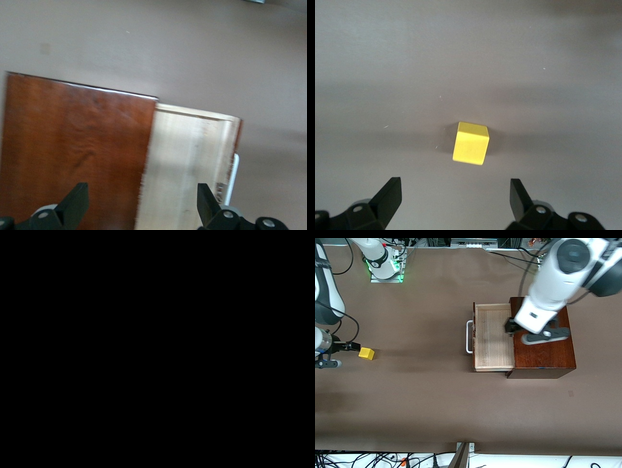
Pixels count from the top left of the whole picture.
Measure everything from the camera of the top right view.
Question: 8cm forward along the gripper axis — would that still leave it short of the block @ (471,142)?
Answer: yes

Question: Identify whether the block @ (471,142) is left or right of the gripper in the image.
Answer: From what I can see, right.

